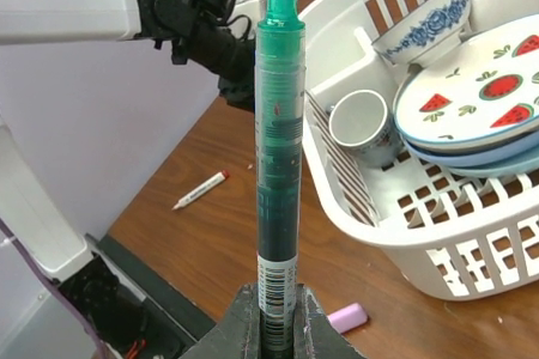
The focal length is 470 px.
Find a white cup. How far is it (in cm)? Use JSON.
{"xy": [362, 129], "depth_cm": 52.7}
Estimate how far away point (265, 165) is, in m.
0.099
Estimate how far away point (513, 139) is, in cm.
41.0
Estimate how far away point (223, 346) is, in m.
0.096
